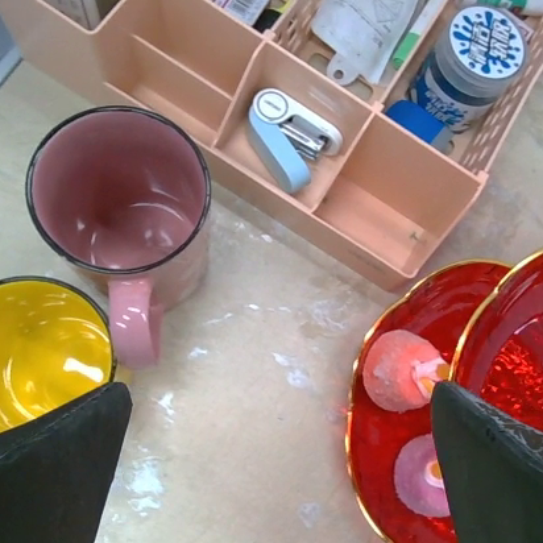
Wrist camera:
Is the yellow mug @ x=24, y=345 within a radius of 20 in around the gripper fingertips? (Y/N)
Y
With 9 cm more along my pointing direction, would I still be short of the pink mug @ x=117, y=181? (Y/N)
Y
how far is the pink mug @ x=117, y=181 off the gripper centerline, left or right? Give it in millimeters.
Left: 106 mm
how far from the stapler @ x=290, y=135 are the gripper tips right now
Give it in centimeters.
Approx. 24.5 cm
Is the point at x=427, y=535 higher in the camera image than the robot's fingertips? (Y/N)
N
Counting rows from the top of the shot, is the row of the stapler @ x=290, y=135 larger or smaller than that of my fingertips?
Smaller
